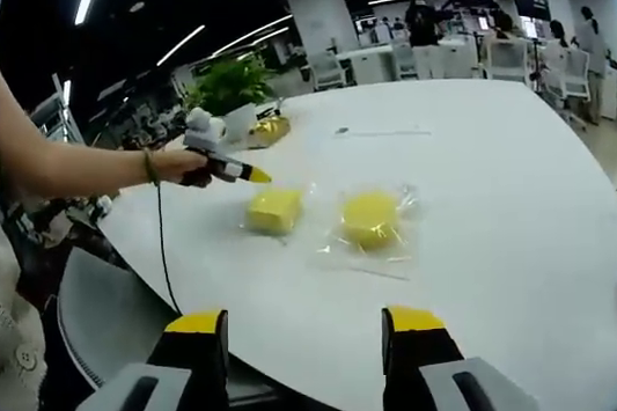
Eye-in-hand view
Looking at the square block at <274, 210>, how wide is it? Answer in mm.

92 millimeters

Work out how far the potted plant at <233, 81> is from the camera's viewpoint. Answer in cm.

79.9 centimeters

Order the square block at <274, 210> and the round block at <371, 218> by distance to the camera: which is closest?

the round block

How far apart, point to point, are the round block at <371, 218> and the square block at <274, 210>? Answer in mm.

158 millimeters

